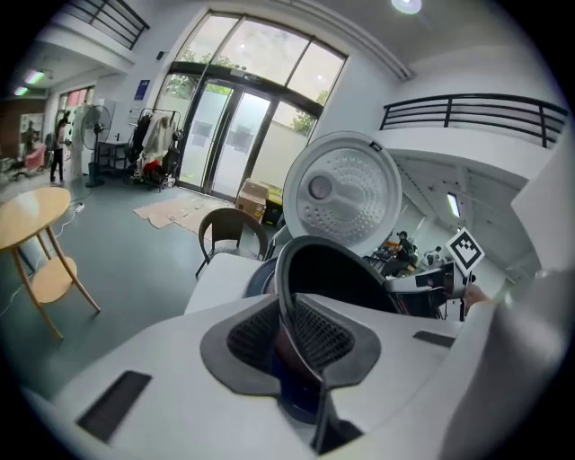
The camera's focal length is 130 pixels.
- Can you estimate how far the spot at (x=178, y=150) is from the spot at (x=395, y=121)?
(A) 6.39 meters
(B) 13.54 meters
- (A)
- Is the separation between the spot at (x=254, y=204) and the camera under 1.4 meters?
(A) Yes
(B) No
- (B)
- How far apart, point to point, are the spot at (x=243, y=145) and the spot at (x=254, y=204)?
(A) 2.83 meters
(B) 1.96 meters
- (B)
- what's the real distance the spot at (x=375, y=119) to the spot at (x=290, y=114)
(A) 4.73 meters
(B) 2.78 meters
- (B)
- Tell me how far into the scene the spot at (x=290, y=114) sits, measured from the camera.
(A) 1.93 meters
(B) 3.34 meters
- (B)
